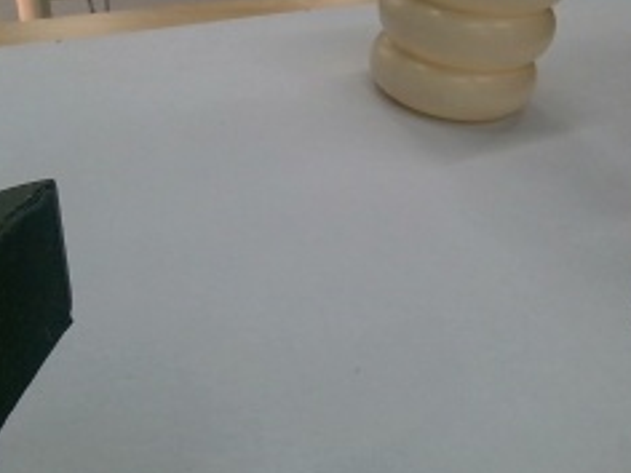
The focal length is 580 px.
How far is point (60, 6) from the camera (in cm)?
151.6
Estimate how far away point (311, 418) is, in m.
0.18
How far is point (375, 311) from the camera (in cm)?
21.8
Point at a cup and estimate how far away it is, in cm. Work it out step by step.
Pixel: (474, 17)
Edge pixels: (378, 1), (551, 34)
Size in pixels = √((551 - 378)² + (34 - 1)²) = 176 px
True size ≈ 9.9 cm
Distance from the camera = focal length · true size / size in pixels = 580 · 9.9 / 176 = 32.6 cm
